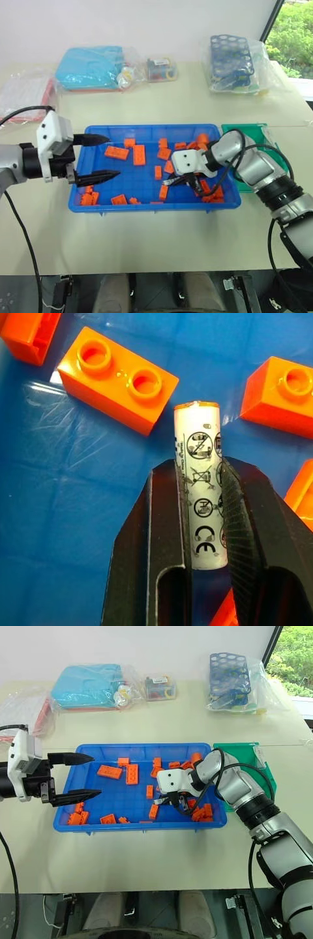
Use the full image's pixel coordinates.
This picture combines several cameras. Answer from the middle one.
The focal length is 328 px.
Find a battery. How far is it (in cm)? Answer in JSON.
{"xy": [201, 490], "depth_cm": 9.4}
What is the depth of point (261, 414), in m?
0.111
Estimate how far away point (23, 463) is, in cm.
10.4
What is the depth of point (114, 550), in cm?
6.5
